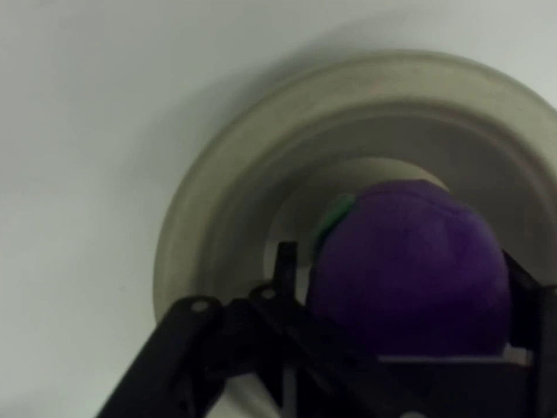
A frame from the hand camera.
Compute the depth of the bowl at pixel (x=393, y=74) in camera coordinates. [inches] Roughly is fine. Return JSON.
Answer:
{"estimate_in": 5}
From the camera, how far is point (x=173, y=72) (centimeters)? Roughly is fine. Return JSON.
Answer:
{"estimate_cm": 16}
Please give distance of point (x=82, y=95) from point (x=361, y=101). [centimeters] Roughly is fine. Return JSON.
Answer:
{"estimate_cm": 10}
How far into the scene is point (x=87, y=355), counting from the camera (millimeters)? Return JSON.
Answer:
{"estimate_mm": 186}
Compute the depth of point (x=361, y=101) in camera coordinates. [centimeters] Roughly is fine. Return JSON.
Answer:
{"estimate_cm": 13}
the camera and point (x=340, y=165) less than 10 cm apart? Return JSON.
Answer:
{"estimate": false}
